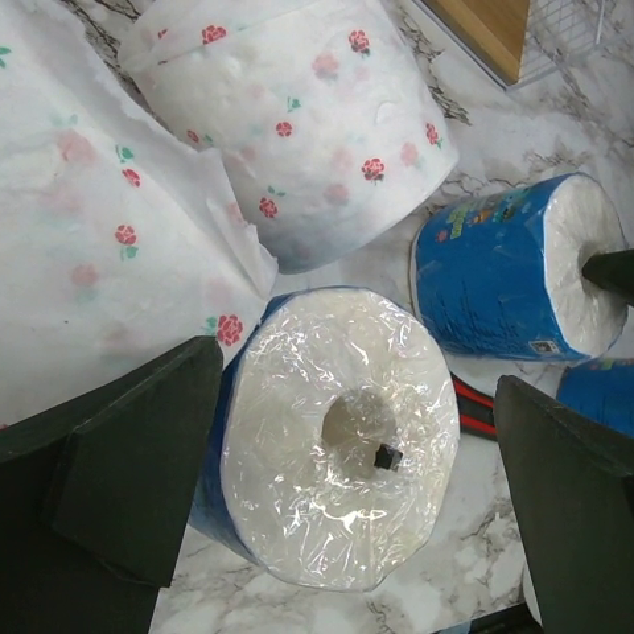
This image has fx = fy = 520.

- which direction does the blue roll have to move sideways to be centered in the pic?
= left
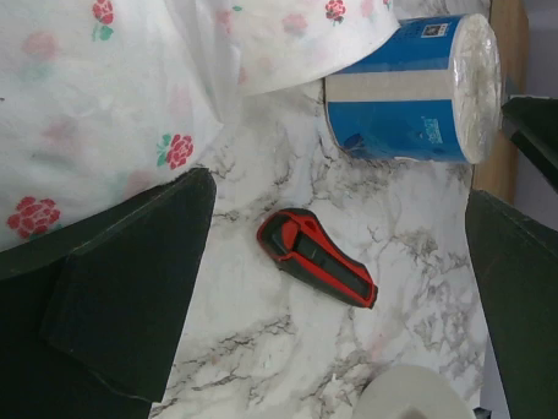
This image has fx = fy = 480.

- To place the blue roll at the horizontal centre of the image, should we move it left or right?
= left
